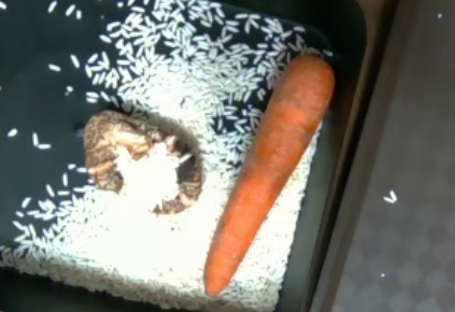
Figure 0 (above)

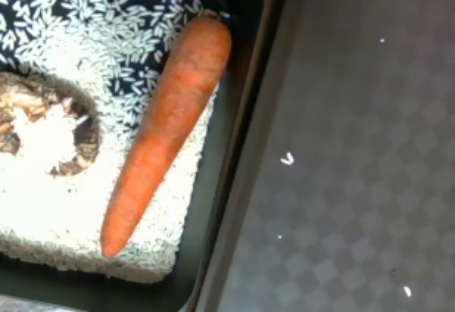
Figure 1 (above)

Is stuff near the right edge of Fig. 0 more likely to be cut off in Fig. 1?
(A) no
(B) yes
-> A
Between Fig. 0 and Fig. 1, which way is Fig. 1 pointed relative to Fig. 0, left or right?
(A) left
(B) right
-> B
